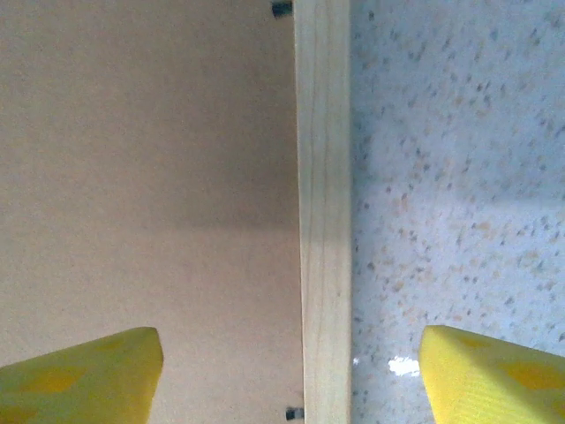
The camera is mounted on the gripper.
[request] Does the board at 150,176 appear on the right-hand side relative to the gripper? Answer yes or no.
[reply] No.
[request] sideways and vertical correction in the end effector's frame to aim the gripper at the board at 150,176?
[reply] Left by 0.057 metres and up by 0.023 metres.
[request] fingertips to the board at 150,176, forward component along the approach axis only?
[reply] Around 0.068 metres.
